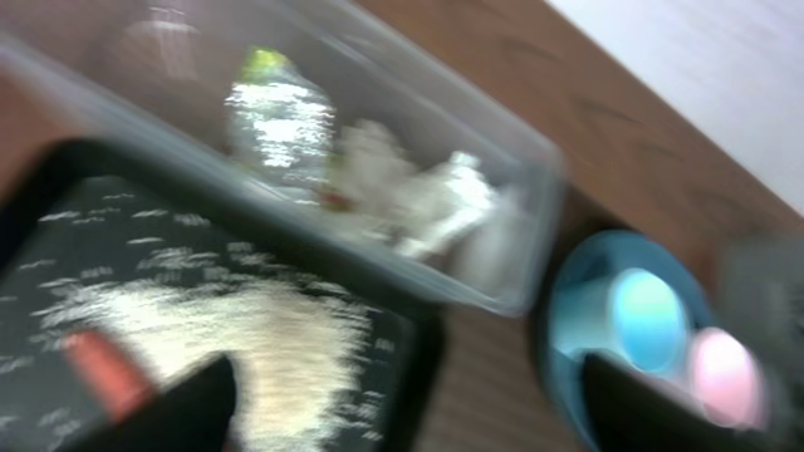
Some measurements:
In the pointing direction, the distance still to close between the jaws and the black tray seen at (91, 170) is 16.7 centimetres.
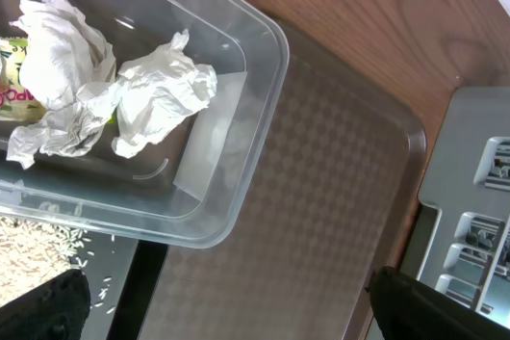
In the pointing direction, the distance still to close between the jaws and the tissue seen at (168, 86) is 11.8 centimetres.
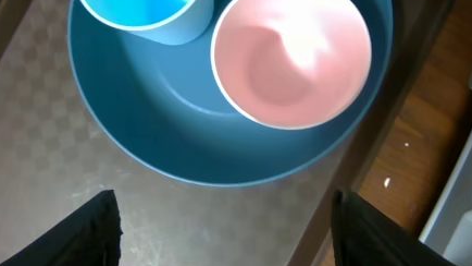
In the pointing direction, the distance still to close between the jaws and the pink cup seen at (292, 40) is 11.7 centimetres.
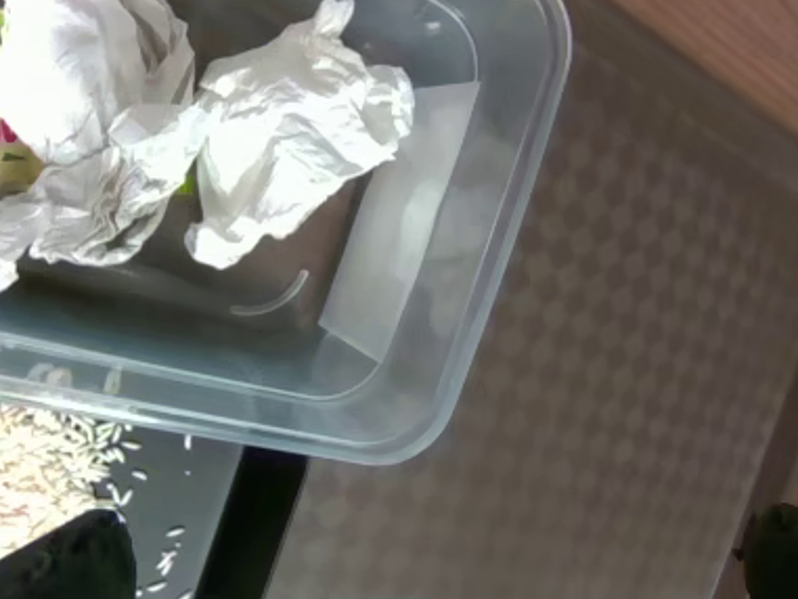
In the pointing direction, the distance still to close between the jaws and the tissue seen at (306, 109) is 11.8 centimetres.
